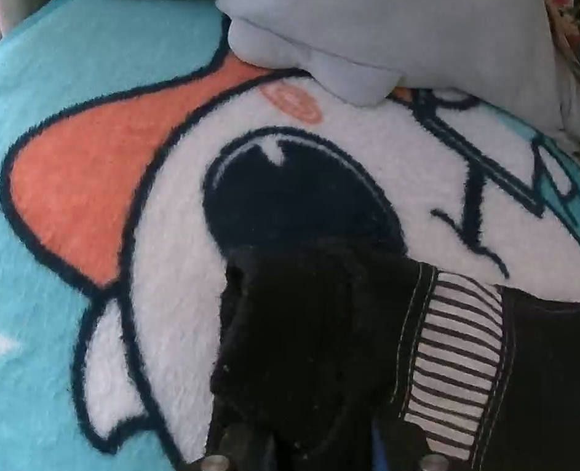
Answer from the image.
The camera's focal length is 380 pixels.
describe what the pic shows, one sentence A piece of black fabric with a grey-and-black striped panel lies on a turquoise blanket with a big cartoon face, with a soft grey plush-looking item at the top.
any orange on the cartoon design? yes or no Yes, there's orange on it.
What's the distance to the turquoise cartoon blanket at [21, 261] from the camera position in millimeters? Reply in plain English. The estimated depth of the turquoise cartoon blanket at [21, 261] from the camera is 144 mm.
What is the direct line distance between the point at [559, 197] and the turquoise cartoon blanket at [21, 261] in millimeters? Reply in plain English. The distance separating the point at [559, 197] and the turquoise cartoon blanket at [21, 261] is roughly 316 mm.
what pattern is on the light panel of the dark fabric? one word Striped
